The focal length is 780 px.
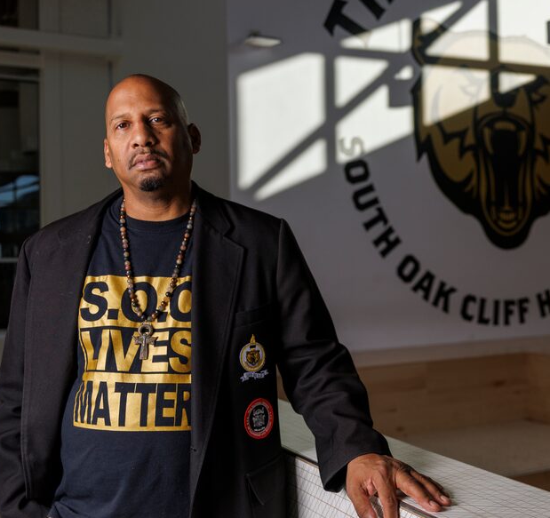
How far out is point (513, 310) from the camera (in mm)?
5769

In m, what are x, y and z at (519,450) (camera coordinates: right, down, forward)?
(1.36, 1.06, 4.34)

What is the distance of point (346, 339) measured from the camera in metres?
5.08

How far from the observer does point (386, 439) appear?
1629 millimetres

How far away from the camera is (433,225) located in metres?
5.44

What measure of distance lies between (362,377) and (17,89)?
194 inches

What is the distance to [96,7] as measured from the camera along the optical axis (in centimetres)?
734

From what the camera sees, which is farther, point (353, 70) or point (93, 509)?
point (353, 70)

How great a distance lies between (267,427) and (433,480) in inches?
13.2

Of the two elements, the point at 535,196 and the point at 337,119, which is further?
the point at 535,196

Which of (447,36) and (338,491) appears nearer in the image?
(338,491)

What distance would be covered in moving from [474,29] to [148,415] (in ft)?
16.0

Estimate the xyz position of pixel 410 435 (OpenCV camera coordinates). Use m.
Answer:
(0.81, 1.06, 4.71)

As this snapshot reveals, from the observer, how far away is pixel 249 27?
4.72 metres

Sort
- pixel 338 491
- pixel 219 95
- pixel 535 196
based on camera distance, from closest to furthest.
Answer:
1. pixel 338 491
2. pixel 219 95
3. pixel 535 196

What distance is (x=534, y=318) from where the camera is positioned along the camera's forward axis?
5.87 m

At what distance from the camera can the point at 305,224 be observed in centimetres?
493

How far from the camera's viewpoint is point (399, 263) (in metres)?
5.28

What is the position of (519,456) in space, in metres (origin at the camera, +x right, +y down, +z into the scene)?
(1.31, 1.06, 4.19)

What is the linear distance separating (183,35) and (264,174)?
135cm

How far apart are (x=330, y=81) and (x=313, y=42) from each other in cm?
27

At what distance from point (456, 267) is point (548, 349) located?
0.85 m

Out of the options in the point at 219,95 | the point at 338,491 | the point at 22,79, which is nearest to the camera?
the point at 338,491
